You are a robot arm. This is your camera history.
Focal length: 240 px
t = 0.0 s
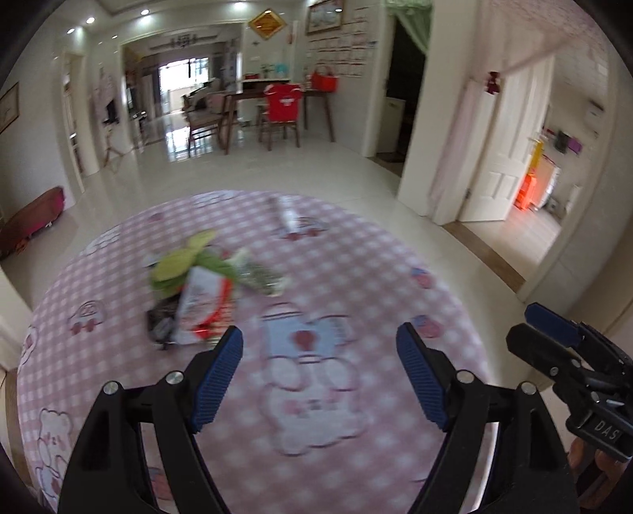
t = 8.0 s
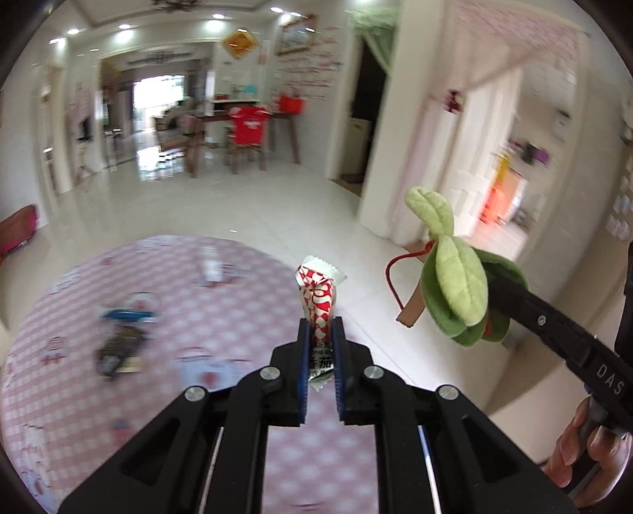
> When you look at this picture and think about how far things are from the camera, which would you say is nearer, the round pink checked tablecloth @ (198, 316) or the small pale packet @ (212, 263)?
the round pink checked tablecloth
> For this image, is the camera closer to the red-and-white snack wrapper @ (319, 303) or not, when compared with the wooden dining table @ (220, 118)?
yes
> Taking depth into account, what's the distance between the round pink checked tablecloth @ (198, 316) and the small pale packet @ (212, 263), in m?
0.1 meters
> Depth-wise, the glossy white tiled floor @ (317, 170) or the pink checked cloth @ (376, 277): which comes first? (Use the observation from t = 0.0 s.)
the pink checked cloth
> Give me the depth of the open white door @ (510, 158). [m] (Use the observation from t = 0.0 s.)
1.5 meters
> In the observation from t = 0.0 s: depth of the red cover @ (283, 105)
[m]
2.3 meters
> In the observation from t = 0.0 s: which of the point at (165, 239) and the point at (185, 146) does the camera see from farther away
the point at (185, 146)
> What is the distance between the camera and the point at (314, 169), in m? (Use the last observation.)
3.0 meters
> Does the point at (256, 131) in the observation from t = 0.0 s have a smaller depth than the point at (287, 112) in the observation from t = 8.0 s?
no
